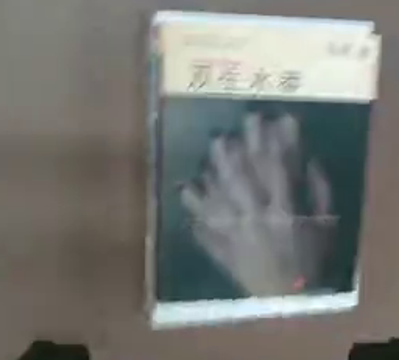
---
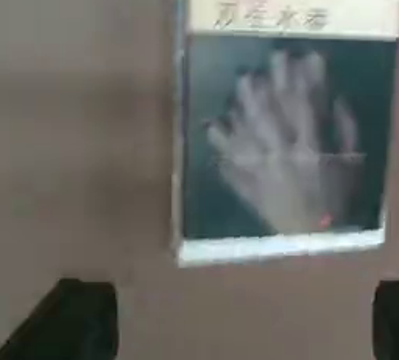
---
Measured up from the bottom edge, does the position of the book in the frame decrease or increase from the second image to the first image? decrease
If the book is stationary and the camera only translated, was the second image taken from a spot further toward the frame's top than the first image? no
